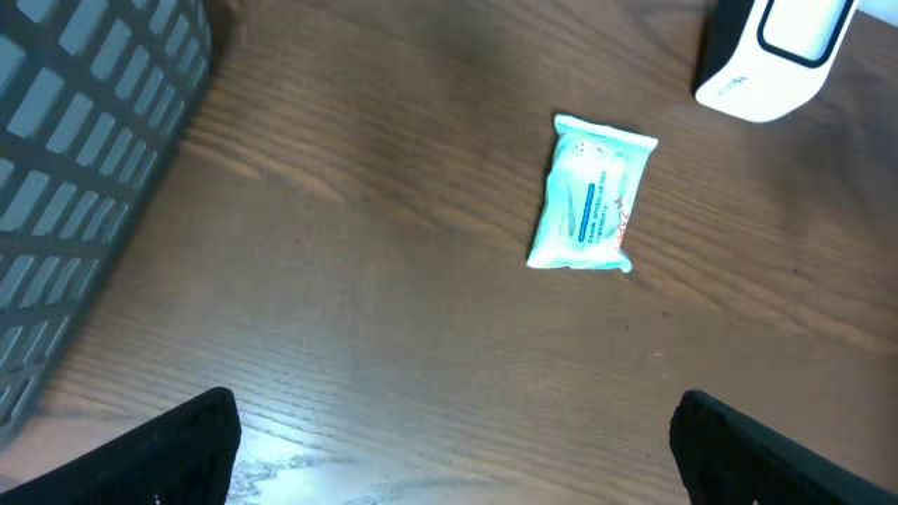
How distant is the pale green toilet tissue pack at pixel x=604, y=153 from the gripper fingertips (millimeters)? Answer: 319 mm.
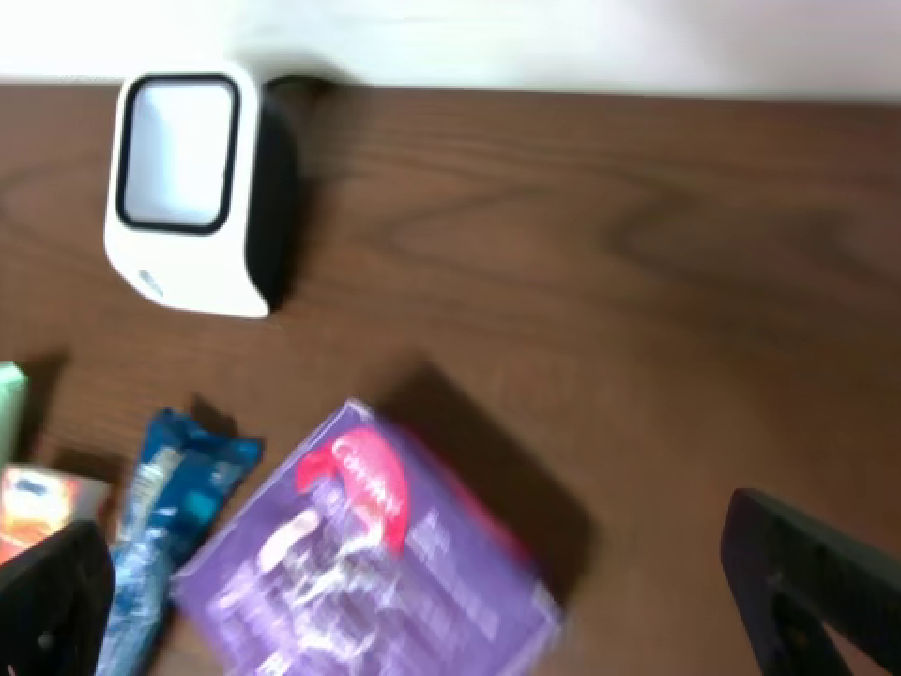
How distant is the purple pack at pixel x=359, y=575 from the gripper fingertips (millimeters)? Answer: 154 mm.
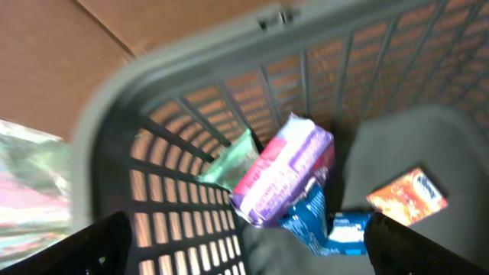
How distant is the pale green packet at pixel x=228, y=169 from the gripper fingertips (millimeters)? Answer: 206 mm.
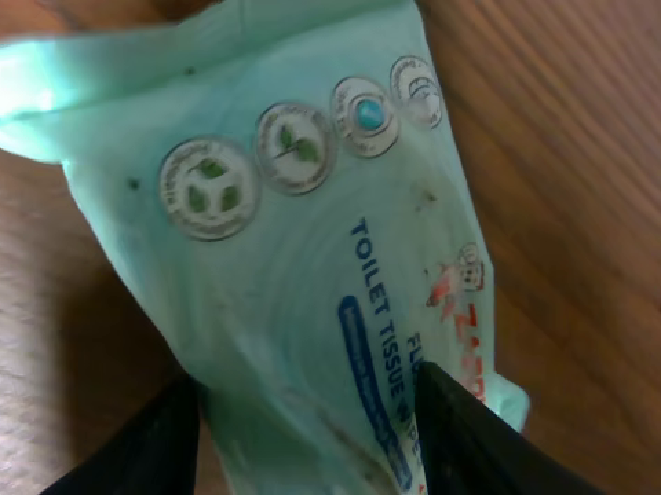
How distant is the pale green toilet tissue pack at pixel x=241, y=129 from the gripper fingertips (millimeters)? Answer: 58 mm.
